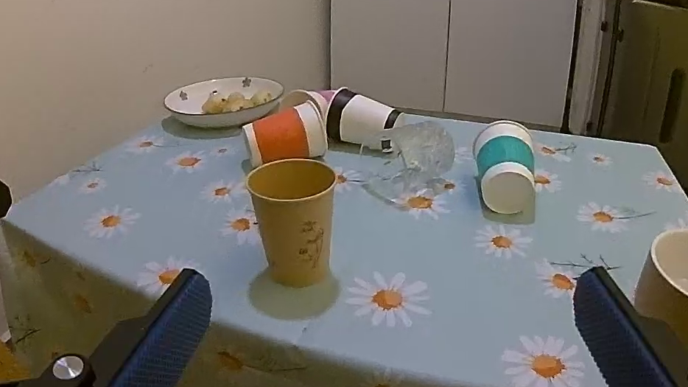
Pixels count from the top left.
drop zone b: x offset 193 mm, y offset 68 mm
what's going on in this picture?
a gripper is facing a table with a daisy-print cloth, with several paper cups, a clear cup and a white bowl on it.
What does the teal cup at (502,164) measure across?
6.1 cm.
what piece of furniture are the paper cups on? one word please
table
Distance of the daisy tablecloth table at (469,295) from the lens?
34.5 cm.
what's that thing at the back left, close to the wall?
it's a white bowl with some pale yellowish pieces in it.
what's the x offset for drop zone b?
the x offset for drop zone b is 193 mm.
